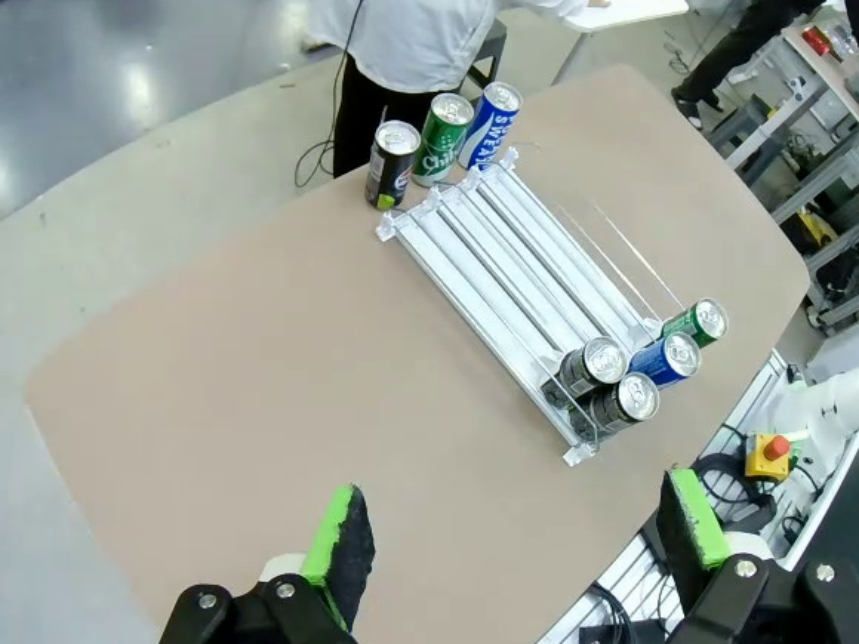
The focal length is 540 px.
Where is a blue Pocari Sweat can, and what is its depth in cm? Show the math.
Location: (670, 361)
Endpoints: (655, 341), (675, 381)
Apparent span = √((675 - 655)² + (381 - 341)²) = 45 px
Actual span ≈ 5.0 cm
Depth = focal length × actual span / apparent span = 540 × 5.0 / 45 = 60.0 cm
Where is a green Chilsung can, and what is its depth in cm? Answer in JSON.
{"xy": [452, 113], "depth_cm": 59.7}
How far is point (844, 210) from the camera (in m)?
2.315
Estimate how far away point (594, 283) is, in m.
0.733
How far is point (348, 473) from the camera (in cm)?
55.0
